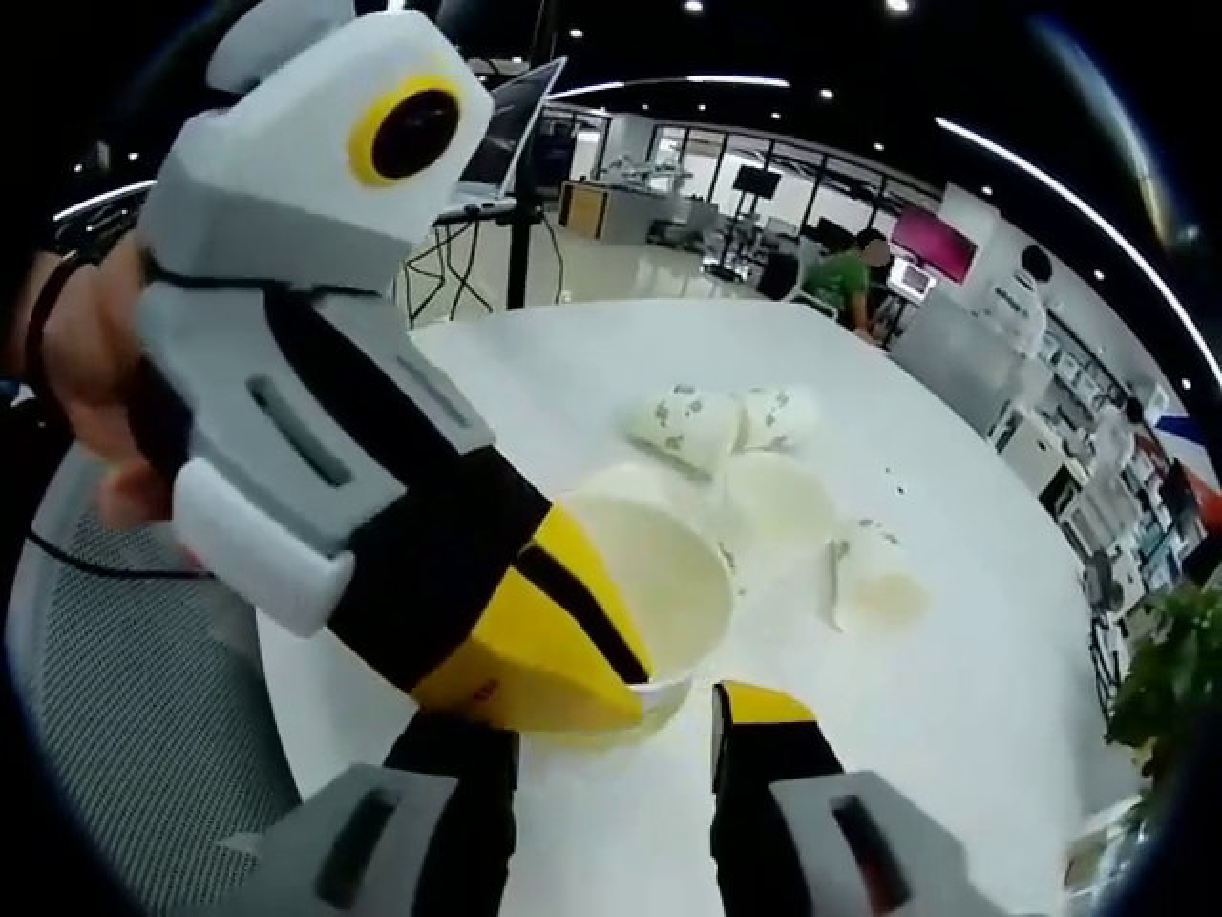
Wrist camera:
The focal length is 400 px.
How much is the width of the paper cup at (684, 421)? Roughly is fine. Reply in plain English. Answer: About 8 centimeters across.
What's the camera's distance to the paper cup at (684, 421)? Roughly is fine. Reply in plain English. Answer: Approximately 30 centimeters.
